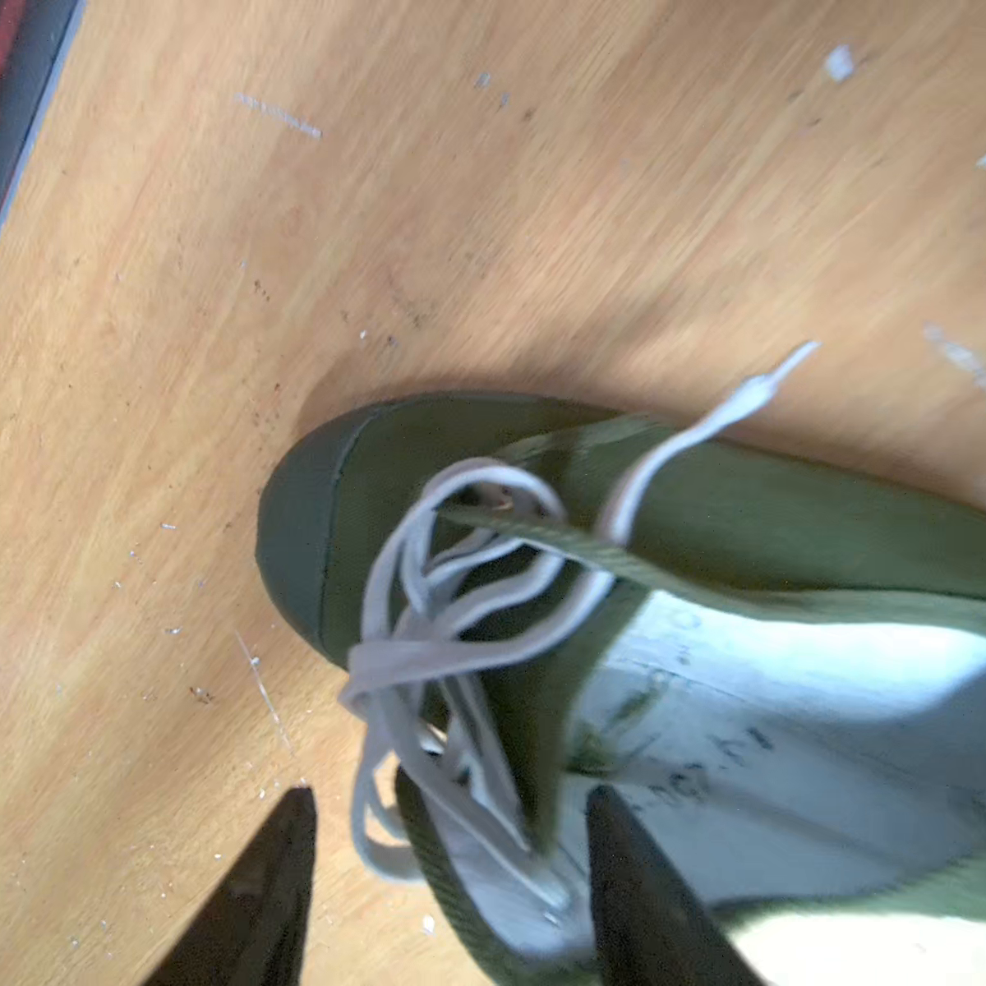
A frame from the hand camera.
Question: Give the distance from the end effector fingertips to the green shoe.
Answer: 129 mm.

